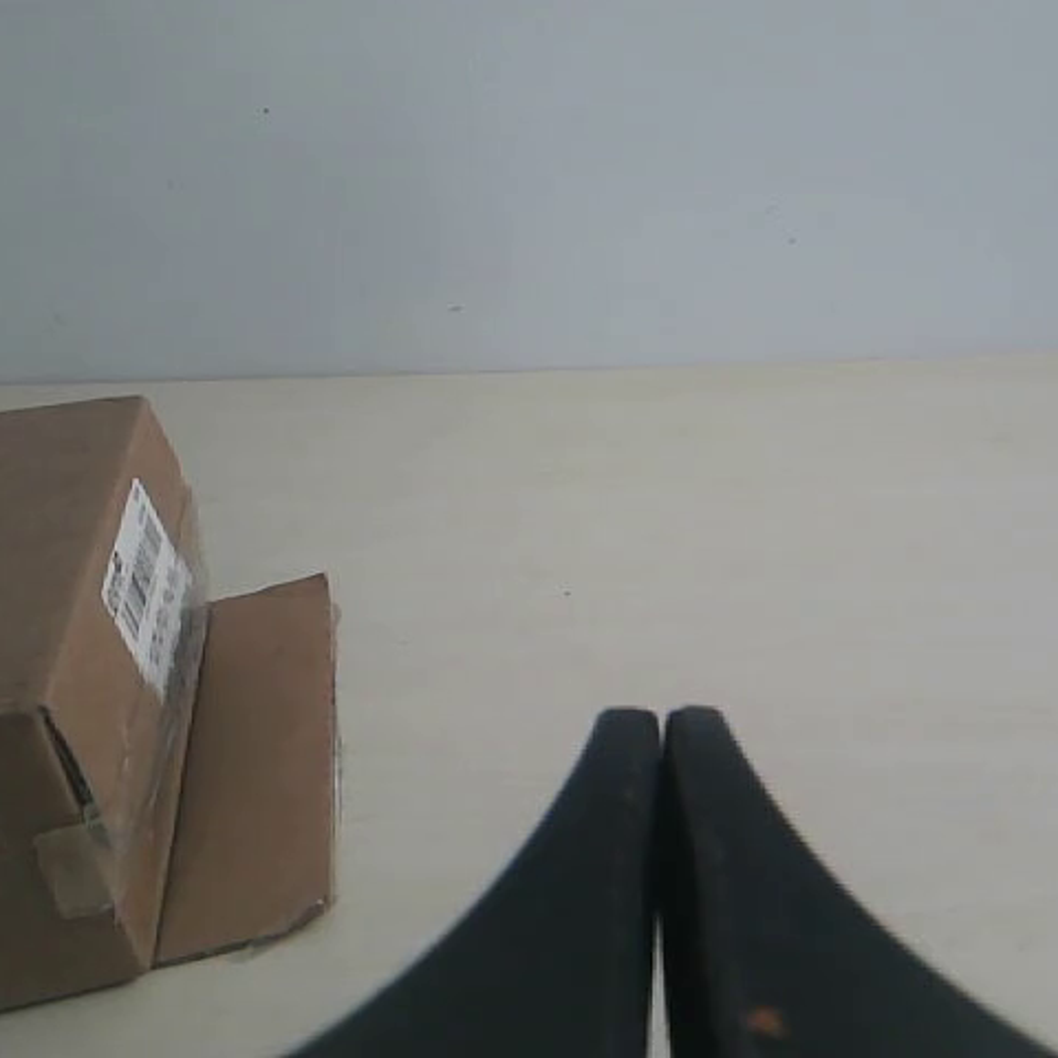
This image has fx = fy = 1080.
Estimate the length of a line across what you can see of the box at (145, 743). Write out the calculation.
Real size ≈ 20.4 cm
Opposite edges: (145, 402), (145, 970)
Apparent size = 970 - 402 = 568 px
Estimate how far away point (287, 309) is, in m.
0.69
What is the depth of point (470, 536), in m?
0.53
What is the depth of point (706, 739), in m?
0.11
